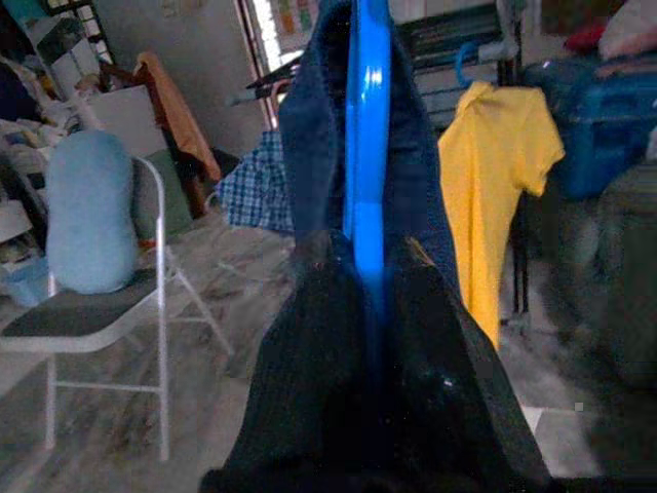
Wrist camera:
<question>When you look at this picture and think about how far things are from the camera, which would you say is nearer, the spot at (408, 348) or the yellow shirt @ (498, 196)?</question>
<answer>It's the spot at (408, 348).</answer>
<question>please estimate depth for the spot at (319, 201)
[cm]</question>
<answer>Somewhere near 13.6 centimeters.</answer>
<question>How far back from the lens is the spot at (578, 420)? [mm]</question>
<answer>The camera is 919 millimeters from the spot at (578, 420).</answer>
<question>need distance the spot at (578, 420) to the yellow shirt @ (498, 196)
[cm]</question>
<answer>Roughly 56.5 centimeters.</answer>
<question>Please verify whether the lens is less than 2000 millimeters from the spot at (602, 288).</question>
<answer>yes</answer>
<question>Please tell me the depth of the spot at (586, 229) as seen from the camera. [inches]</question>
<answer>I'd say 36.2 inches.</answer>
